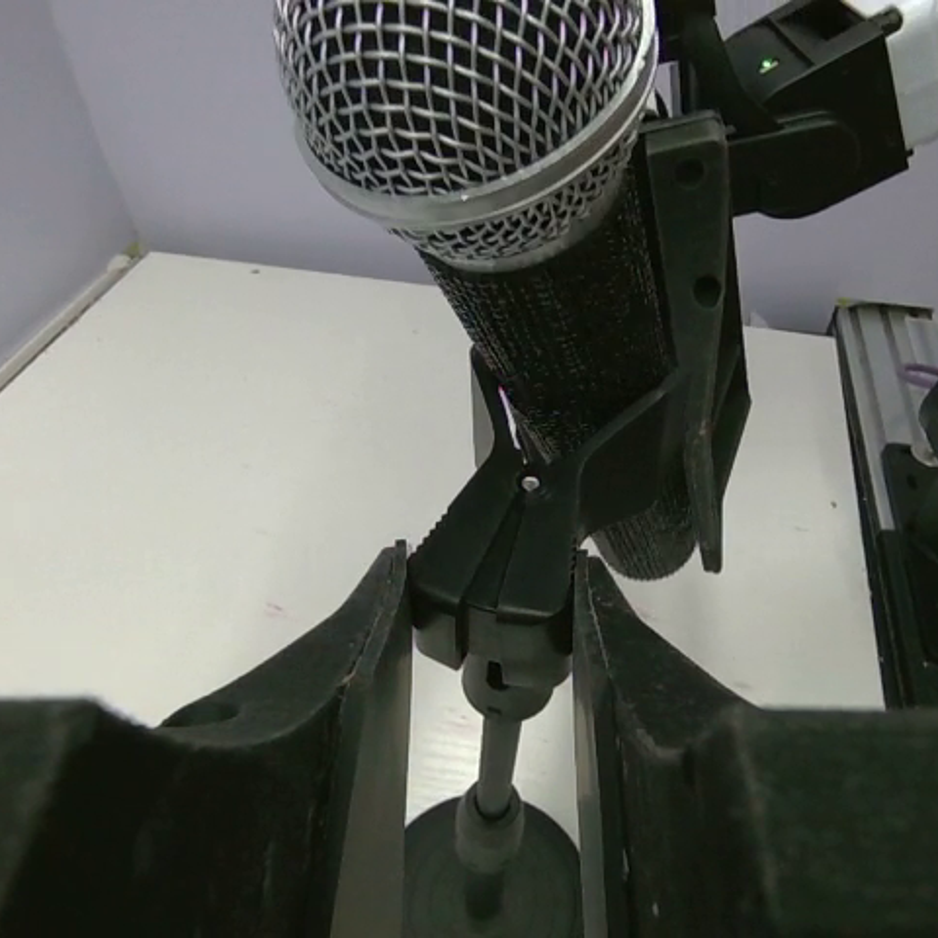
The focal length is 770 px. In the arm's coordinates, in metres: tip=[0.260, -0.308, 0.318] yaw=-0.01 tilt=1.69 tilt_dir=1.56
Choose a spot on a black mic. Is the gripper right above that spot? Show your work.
Black mic: pixel (471, 126)
Spot straight below the gripper: (501, 574)
Error right in the image ~ -0.004 m
Error up in the image ~ 0.022 m
Image right, in the arm's axes = (cos(yaw), sin(yaw)) = (cos(-0.01), sin(-0.01)) = (1.000, -0.010)
Image up, in the arm's axes = (-sin(yaw), cos(yaw)) = (0.010, 1.000)
Move = error right * image right + error up * image up = -0.004 * (1.000, -0.010) + 0.022 * (0.010, 1.000) = (-0.004, 0.022) m
New position = tip + move = (0.260, -0.308) + (-0.004, 0.022) = (0.256, -0.286) m
Length of the move = sqrt((-0.004)**2 + 0.022**2) = 0.022 m
Lined up (within 0.02 m)? 0.022 >= 0.02, so no
